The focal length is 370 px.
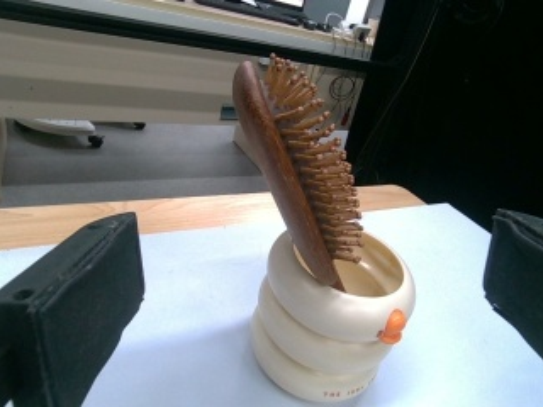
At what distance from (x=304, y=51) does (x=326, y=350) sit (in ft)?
3.553

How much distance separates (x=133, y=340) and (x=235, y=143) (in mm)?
1978

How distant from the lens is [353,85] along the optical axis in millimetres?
1686

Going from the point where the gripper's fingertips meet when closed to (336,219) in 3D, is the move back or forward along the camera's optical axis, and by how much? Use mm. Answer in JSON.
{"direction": "forward", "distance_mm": 72}

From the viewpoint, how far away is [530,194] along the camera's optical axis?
3.946 feet

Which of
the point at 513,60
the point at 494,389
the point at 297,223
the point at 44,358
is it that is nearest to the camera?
the point at 44,358

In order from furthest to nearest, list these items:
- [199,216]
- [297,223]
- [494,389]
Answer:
[199,216] → [494,389] → [297,223]

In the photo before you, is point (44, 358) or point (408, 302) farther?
point (408, 302)

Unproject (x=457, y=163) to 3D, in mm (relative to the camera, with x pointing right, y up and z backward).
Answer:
(727, 156, -1427)

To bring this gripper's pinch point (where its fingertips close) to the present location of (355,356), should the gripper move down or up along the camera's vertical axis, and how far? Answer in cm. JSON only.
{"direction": "down", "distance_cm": 8.9}

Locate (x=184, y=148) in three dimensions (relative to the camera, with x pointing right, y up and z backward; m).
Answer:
(-0.469, 0.297, -1.984)

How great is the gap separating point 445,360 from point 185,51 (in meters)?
1.271

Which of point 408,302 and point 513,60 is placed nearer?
point 408,302

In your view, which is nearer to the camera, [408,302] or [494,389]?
[408,302]

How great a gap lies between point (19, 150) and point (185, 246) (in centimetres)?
162.7

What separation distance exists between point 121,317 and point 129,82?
4.470ft

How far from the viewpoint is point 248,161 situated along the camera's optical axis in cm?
202.7

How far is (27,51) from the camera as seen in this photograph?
1.105 m

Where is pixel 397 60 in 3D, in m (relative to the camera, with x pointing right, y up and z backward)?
(0.462, 0.525, -1.336)

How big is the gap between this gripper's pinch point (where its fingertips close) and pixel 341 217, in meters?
0.077

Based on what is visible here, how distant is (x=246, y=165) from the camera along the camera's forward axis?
78.27 inches

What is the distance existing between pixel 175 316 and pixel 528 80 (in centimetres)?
136.2

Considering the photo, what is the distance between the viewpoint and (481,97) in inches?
52.58

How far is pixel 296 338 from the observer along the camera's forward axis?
0.235 meters

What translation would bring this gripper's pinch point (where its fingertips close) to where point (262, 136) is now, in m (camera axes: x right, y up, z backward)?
(-0.015, 0.036, -0.042)

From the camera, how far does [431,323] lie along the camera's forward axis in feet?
1.171

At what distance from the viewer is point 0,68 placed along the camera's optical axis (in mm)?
1101
